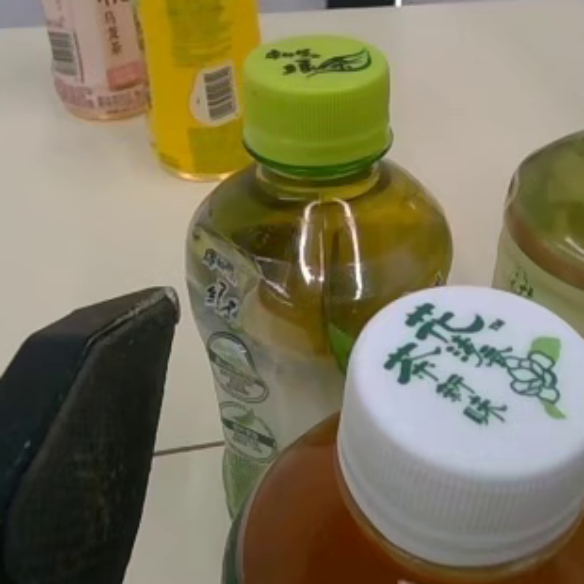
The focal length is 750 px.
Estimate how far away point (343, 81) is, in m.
0.139
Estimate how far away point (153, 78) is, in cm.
35.2
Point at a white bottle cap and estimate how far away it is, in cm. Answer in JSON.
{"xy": [473, 407], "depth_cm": 7.6}
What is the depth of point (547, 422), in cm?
7.4
